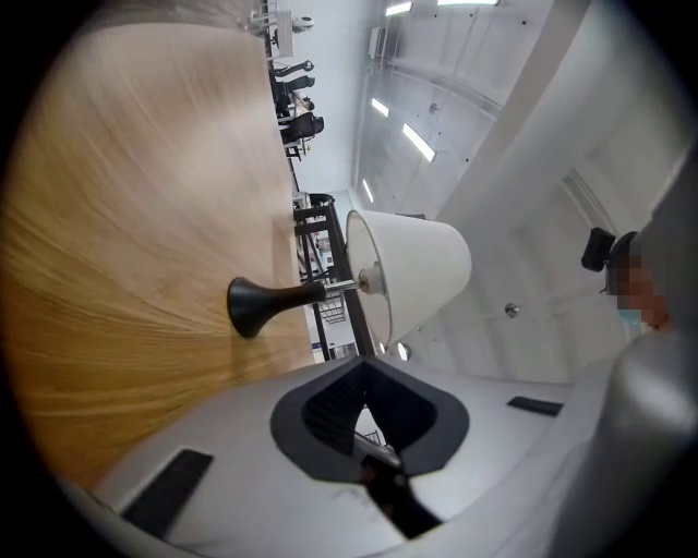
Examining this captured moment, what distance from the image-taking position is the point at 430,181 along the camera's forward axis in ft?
11.532

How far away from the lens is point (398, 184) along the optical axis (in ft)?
16.205

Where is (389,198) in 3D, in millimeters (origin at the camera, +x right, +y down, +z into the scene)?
(1353, -2949, 5745)

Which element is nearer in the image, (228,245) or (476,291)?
(228,245)

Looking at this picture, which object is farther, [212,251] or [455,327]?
[455,327]

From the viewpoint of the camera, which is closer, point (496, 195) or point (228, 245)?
point (228, 245)

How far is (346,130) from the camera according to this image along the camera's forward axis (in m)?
5.140

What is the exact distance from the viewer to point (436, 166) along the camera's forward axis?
10.288ft

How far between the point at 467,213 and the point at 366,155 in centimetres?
641.7

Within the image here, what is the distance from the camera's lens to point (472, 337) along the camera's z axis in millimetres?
3029

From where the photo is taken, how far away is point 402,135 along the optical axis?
12.505ft

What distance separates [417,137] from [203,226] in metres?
3.678

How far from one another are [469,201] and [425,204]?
3.081 m

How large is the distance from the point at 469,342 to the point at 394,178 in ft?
17.705

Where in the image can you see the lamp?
(409, 274)

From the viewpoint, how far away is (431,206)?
3788 mm

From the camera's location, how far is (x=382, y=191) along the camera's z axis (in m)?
6.121

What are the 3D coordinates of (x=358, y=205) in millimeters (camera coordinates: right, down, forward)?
(207, -3308, 7177)
